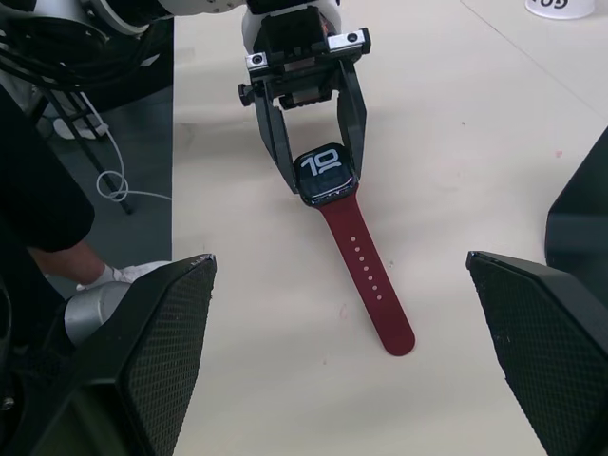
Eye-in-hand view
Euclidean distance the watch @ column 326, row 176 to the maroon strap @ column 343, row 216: 1 inch
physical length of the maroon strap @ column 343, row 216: 4 inches
